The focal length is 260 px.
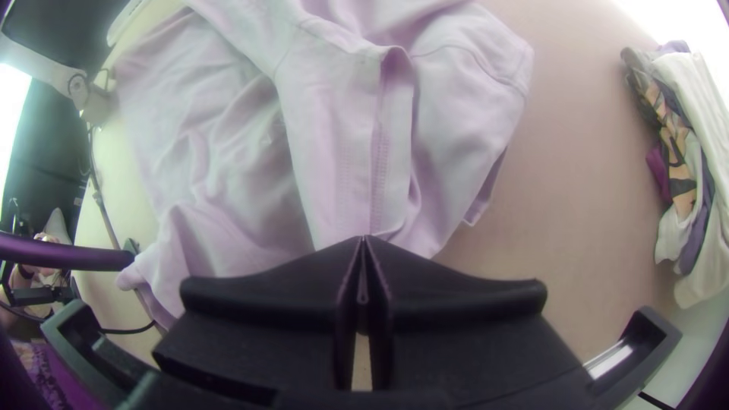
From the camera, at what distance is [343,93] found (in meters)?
0.145

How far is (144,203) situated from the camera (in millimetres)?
232

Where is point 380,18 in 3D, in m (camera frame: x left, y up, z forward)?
(-0.011, 0.121, 0.177)

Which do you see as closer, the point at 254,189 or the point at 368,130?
the point at 368,130

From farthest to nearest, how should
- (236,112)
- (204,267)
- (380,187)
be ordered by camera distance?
(236,112)
(204,267)
(380,187)

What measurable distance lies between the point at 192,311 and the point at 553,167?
234mm

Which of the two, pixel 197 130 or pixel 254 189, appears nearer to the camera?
pixel 254 189

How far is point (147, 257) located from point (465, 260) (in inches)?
10.08

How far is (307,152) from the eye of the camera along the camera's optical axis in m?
0.133

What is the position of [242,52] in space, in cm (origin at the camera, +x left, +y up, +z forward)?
(12.6, 12.6, 22.6)

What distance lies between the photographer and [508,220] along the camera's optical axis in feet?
0.563

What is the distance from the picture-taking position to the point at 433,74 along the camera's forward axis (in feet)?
0.470

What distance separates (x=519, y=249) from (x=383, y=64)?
0.161 m

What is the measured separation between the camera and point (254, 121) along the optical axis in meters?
0.206

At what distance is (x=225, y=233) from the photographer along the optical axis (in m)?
0.165

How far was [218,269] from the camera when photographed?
0.513ft

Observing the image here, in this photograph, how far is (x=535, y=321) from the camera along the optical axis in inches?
1.38

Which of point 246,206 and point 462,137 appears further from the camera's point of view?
point 246,206

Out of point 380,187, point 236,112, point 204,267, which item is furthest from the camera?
point 236,112

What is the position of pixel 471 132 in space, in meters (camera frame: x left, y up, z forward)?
(-0.057, 0.022, 0.130)

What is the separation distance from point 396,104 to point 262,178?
10.9 centimetres

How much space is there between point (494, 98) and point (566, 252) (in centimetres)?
13.8

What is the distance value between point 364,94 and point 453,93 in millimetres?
51
